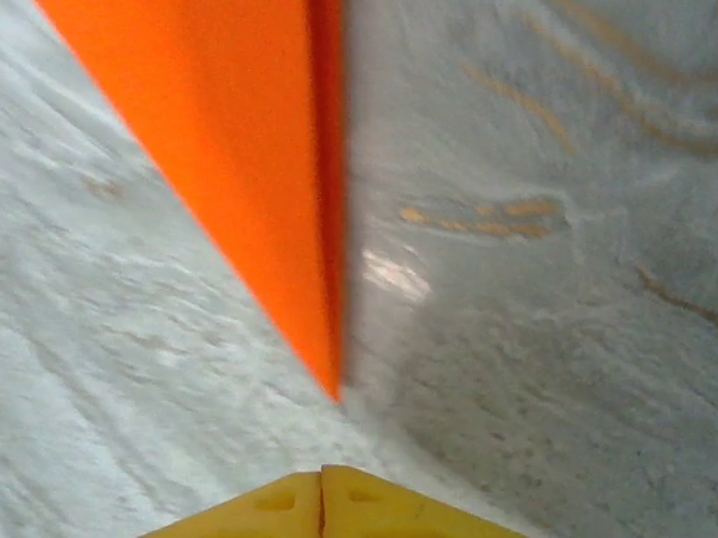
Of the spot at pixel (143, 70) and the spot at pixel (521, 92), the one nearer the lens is the spot at pixel (521, 92).
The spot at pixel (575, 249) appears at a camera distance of 80 millimeters.
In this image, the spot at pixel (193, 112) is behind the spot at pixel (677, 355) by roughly 25 millimeters.
